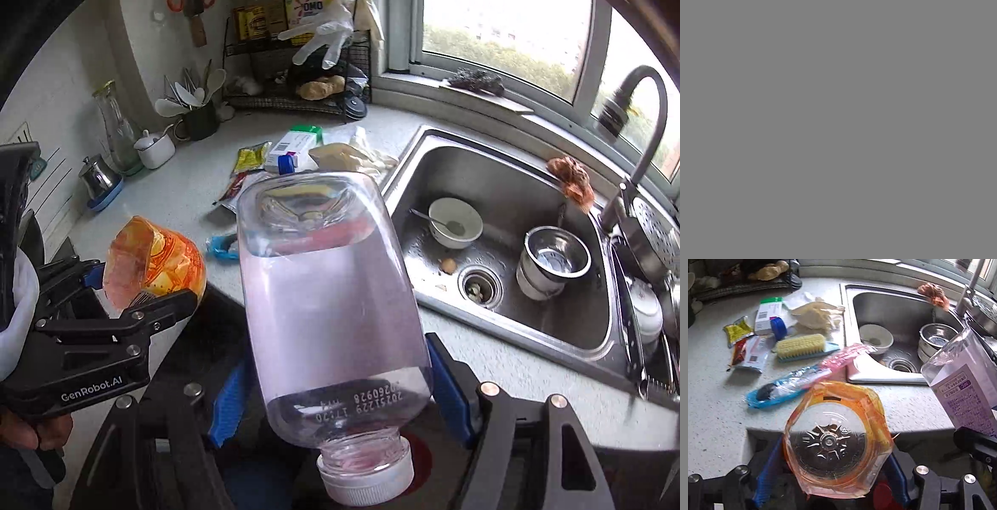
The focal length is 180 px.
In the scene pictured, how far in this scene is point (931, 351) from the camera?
0.522 metres

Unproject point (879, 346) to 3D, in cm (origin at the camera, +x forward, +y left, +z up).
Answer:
(62.2, -13.5, 14.0)

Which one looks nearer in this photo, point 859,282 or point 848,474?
point 848,474

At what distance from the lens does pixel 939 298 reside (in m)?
0.536

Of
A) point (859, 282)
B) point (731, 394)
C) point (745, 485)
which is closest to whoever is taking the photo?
point (745, 485)

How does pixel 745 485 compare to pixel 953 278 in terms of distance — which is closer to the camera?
pixel 745 485

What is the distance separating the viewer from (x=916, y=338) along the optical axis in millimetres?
685

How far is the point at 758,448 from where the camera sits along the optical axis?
25.1cm

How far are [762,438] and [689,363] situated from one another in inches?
10.52

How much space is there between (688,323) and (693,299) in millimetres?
116

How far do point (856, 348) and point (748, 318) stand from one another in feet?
0.983

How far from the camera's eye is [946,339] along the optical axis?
0.543 metres

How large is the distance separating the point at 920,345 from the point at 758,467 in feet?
1.995

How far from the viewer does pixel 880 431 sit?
87 mm

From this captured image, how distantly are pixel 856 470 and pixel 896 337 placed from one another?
26.67 inches

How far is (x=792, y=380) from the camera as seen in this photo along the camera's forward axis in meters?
0.281

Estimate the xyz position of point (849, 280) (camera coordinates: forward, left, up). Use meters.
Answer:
(0.565, -0.032, 0.382)

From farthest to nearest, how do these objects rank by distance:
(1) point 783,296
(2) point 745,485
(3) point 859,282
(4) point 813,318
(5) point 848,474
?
(3) point 859,282, (1) point 783,296, (4) point 813,318, (5) point 848,474, (2) point 745,485

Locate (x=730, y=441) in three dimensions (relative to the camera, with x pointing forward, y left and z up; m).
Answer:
(0.219, 0.173, -0.089)

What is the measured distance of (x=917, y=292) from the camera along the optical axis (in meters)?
0.574

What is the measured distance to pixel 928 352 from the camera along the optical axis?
53.7 centimetres

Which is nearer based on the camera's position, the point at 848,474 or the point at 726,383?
the point at 848,474

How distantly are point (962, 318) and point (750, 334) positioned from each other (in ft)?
2.323
